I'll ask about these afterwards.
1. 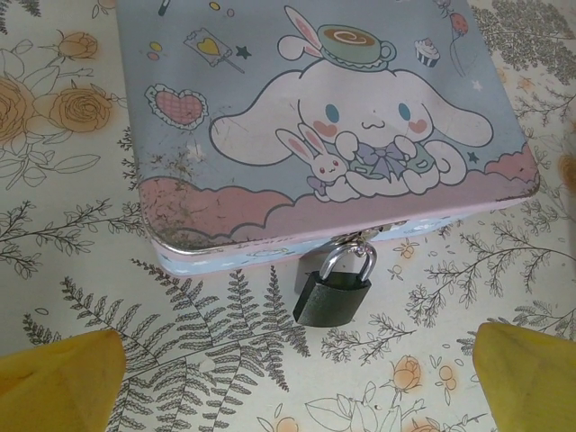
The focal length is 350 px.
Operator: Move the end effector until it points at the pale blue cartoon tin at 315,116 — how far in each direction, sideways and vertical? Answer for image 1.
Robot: right: 0.7 cm, then up: 4.8 cm
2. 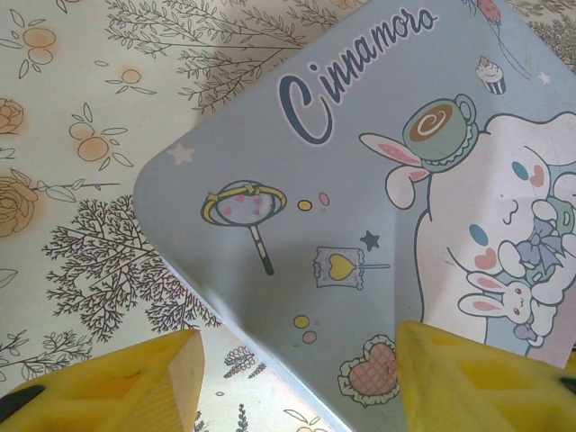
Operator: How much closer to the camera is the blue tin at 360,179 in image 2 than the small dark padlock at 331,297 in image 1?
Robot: 5.2 cm
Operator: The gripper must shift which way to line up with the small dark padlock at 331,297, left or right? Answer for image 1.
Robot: right
